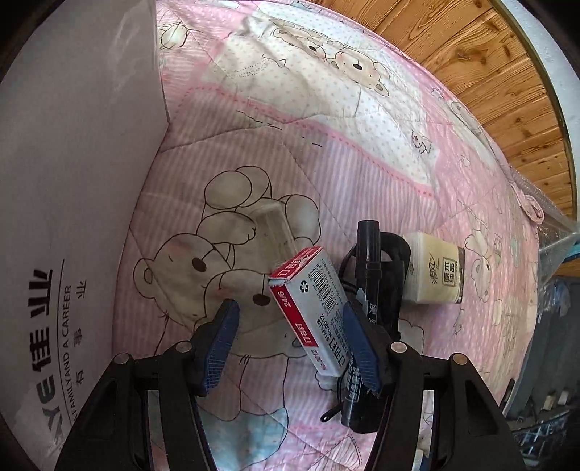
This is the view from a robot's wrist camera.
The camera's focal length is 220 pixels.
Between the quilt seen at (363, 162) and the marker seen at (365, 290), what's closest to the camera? The marker.
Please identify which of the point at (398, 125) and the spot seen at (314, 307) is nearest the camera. The spot seen at (314, 307).
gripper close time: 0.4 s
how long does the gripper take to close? 0.4 s
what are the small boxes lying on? a pink cartoon-print quilt
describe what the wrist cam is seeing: A black gripper is over a pink quilt with cartoon animals, with a small box, a black pen-like stick, a black cable and a cream box between or near its fingers, and a big printed box on the left.
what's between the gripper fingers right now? a small red and white box
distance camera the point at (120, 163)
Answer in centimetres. ~7.5 cm.
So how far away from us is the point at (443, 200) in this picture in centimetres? ~19.5 cm.
